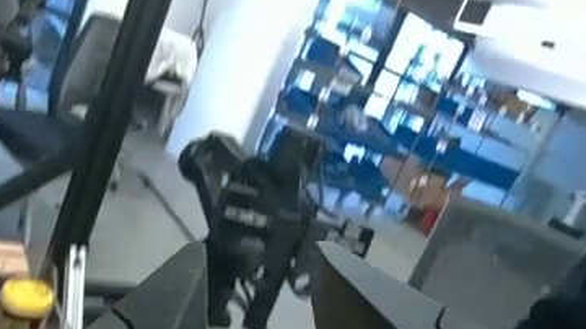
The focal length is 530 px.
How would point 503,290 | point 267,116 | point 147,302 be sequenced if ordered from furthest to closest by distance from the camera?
point 267,116 > point 503,290 > point 147,302

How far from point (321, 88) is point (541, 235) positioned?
12.043 ft

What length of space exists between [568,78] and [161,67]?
344.2cm

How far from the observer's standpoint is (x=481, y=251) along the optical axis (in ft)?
3.946

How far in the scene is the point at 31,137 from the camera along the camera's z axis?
7.168 ft

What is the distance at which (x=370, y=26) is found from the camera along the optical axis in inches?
187.63

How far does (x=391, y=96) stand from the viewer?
194.42 inches

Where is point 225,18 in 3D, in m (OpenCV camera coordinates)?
(-0.566, -1.200, 4.335)

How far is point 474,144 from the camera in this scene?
500.2 centimetres

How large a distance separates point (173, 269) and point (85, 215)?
1.810ft

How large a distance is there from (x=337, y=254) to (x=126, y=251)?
8.998 ft

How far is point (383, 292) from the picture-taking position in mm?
83

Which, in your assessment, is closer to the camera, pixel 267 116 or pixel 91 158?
pixel 91 158

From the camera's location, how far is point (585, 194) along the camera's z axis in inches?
188.31

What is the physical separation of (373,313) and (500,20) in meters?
5.069

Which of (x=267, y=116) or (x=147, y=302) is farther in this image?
(x=267, y=116)

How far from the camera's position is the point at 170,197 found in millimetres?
3712

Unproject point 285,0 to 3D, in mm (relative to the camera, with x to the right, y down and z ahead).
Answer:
(-73, -1333, 4357)

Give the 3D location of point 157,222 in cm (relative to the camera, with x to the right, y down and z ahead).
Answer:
(-85.4, 36.3, 321.8)

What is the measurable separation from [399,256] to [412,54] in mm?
1788

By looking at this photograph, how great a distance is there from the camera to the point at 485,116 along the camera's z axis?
16.281 feet

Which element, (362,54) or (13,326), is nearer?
(13,326)

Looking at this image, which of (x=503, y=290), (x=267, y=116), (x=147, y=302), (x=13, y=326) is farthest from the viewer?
(x=267, y=116)
